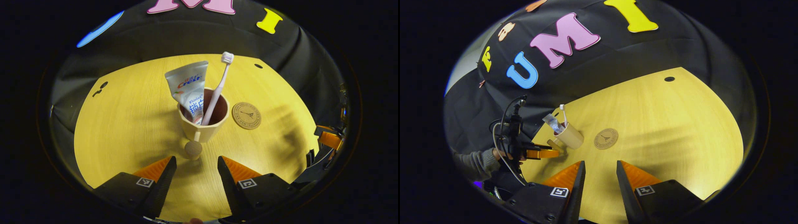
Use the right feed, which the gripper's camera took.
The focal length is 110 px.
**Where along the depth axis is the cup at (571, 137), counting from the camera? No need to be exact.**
35 centimeters.

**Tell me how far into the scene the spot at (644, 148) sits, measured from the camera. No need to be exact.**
23 centimeters.

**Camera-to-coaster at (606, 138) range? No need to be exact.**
33 centimeters.

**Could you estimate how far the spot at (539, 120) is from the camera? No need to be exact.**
105 centimeters.

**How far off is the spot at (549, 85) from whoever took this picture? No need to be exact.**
72 centimeters.

